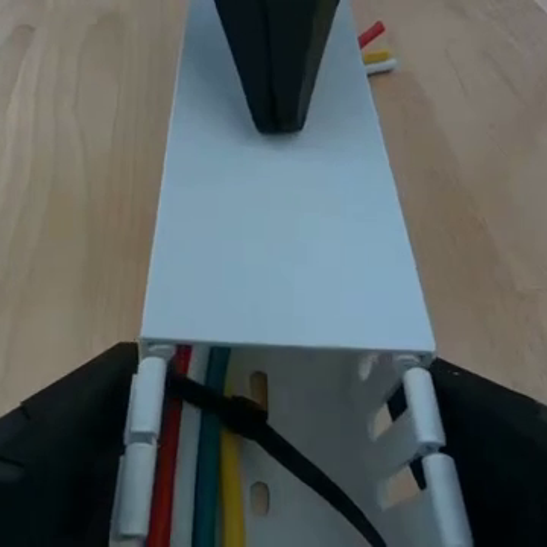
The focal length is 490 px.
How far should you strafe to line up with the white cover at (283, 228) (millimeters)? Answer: right: 2
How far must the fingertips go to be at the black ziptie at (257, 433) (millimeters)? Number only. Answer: 19
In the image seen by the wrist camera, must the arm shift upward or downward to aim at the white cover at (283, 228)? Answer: up
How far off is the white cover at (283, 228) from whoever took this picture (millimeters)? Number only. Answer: 100
